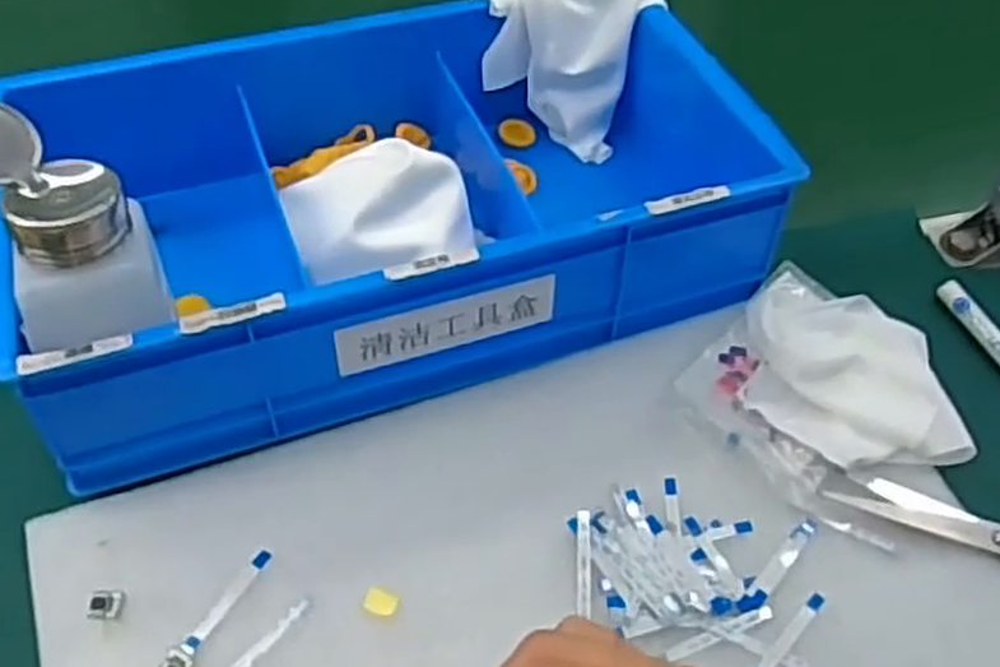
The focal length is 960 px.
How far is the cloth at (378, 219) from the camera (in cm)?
46.8
